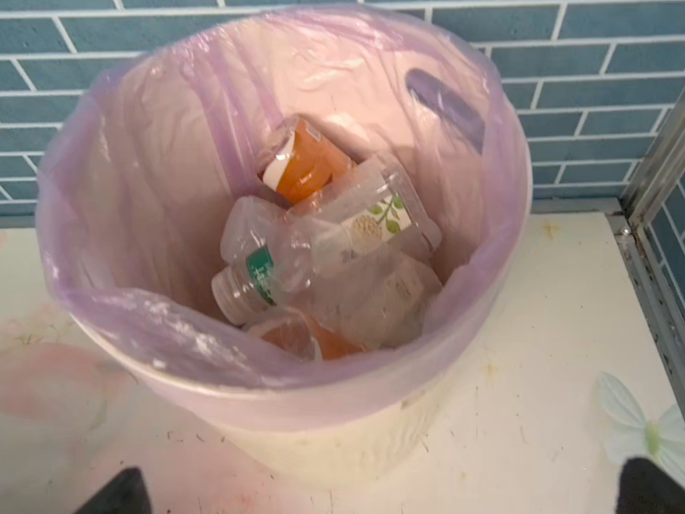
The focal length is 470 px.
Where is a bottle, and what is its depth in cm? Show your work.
Location: (303, 159)
Endpoints: (276, 192), (324, 136)
Size in pixels = sqrt((324 - 276)^2 + (192 - 136)^2) = 74 px
Real size: about 5.8 cm
Distance from the camera = focal length * real size / size in pixels = 470 * 5.8 / 74 = 36.8 cm
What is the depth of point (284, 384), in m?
0.195
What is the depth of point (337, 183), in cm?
37.1
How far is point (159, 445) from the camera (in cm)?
46.7
